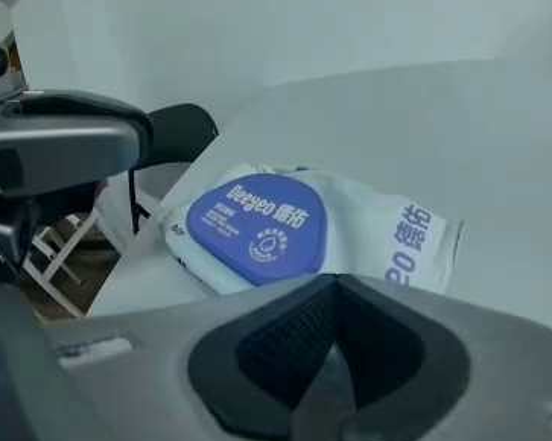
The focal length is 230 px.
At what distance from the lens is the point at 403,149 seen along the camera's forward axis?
0.723 feet

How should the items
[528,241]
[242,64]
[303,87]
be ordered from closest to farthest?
[528,241] → [303,87] → [242,64]

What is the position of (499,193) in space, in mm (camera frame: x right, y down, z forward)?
(179, -11, 131)

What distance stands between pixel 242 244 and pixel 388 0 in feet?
2.824

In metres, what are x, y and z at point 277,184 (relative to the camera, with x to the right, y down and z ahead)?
(0.001, -0.023, 0.150)

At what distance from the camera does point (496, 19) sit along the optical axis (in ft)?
1.217

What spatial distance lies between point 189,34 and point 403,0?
0.769 meters

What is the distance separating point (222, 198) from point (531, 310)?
0.201 m

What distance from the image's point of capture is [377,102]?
0.356m

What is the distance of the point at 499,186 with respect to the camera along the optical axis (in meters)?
0.135

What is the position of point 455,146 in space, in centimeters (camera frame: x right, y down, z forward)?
(19.7, -7.4, 19.3)

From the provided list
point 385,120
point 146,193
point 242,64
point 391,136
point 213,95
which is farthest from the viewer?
point 146,193

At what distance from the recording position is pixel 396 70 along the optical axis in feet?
1.805

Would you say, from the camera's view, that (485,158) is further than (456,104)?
No

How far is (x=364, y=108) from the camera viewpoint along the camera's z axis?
347 mm

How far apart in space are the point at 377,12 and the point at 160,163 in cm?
89.6

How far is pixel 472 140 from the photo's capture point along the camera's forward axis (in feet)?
0.621

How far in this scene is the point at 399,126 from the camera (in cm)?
26.3

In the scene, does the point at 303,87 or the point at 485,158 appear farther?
the point at 303,87

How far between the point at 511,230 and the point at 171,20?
1028 millimetres

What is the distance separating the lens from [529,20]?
309 millimetres

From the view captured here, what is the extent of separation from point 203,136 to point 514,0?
50.62 inches

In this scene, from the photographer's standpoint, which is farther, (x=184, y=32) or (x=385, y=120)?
(x=184, y=32)
